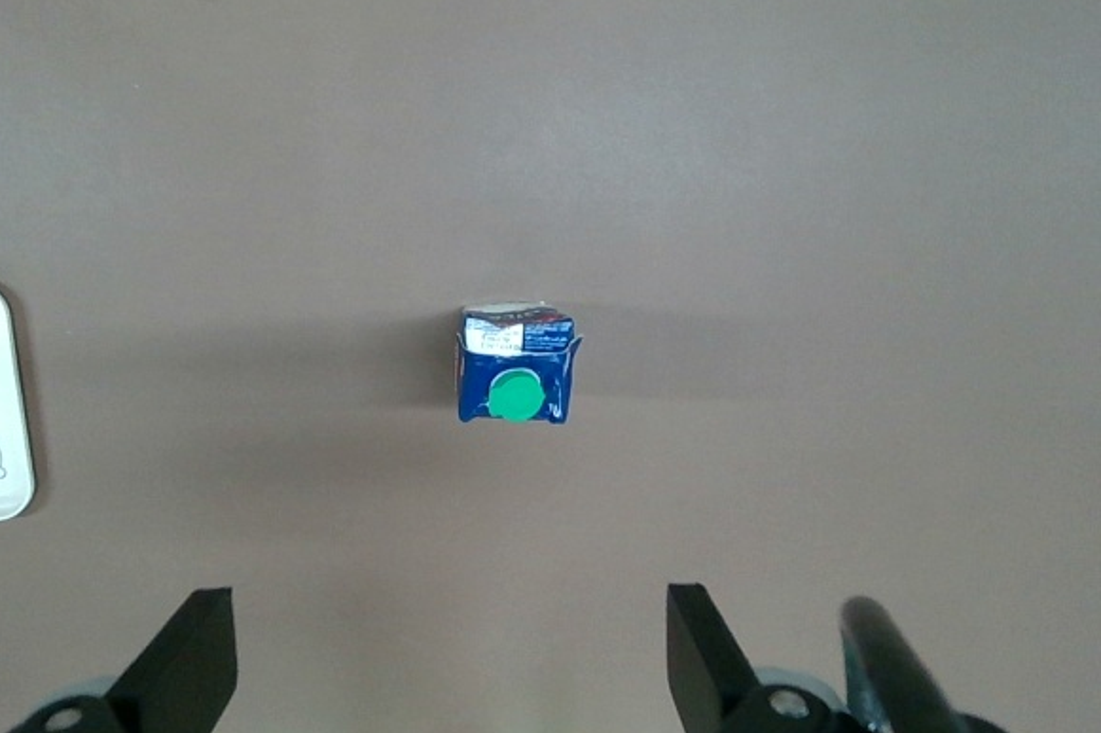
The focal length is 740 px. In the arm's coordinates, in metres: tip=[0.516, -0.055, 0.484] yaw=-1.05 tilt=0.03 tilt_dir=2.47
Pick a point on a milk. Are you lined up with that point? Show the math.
Milk: pixel (514, 366)
Where the gripper would land: (490, 369)
Offset right in the image ≈ 0.014 m
Offset up in the image ≈ 0.001 m
Image right, in the arm's axes = (cos(yaw), sin(yaw)) = (cos(-1.05), sin(-1.05)) = (0.498, -0.867)
Image up, in the arm's axes = (-sin(yaw), cos(yaw)) = (0.867, 0.498)
Move = offset right × image right + offset up × image up = 0.014 × (0.498, -0.867) + 0.001 × (0.867, 0.498) = (0.008, -0.012) m
Goal = tip + move = (0.516, -0.055) + (0.008, -0.012) = (0.524, -0.067) m
Distance to move = √(0.008² + (-0.012)²) = 0.014 m
Lined up (within 0.02 m)? 0.014 < 0.02, so yes
